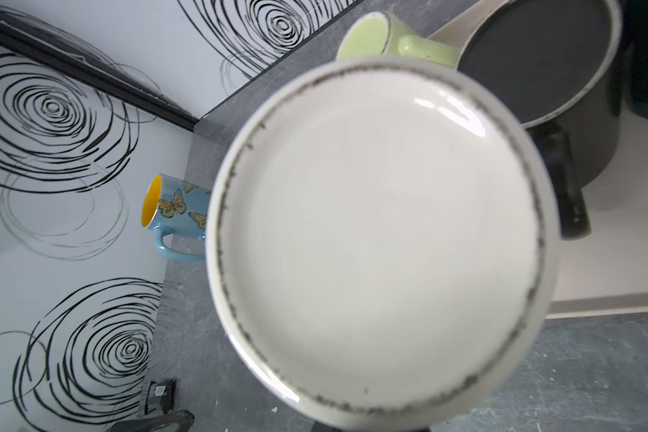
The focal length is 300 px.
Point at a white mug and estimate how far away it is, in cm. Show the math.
Position in the image: (382, 239)
Edge pixels: (256, 376), (508, 110)
Apparent size = √((508 - 256)² + (376 - 110)²) = 366 px
Real size ≈ 7.7 cm
Depth = focal length · real size / apparent size = 300 · 7.7 / 366 = 6.3 cm
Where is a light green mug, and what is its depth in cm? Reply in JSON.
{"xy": [379, 34], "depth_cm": 22.0}
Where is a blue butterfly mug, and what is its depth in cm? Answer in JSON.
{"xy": [176, 200], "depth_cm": 46.6}
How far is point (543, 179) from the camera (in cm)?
6.3
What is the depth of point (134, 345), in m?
0.698
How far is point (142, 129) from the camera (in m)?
0.740
